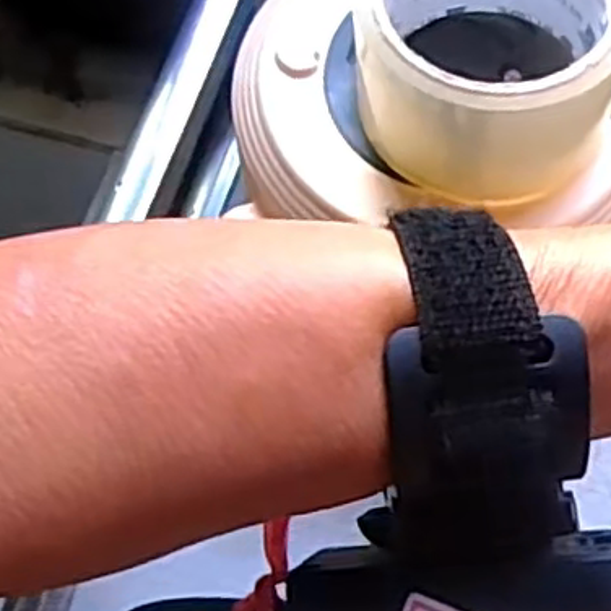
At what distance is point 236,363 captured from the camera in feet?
0.550

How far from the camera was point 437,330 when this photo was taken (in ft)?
0.560

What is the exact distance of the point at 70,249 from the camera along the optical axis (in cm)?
17.2

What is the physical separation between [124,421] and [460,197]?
0.686ft

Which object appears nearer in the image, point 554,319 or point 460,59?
point 554,319

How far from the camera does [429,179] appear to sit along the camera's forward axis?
1.140 ft

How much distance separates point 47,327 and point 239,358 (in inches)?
1.20

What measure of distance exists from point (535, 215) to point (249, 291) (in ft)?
0.658

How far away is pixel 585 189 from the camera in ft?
1.134

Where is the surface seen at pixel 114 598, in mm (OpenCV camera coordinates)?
(-79, 122, 436)

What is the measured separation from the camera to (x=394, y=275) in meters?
0.177

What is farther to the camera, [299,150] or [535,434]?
[299,150]

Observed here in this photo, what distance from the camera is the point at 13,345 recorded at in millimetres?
161

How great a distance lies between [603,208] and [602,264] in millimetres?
179

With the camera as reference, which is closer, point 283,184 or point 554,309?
point 554,309

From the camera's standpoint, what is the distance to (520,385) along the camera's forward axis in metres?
0.172

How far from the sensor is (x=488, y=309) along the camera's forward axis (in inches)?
6.72

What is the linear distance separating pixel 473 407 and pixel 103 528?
64mm

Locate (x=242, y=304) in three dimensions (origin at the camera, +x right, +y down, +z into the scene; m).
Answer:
(-0.010, 0.000, 0.169)

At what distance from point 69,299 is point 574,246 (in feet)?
0.299

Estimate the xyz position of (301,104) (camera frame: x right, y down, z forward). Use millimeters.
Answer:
(-1, -74, 368)
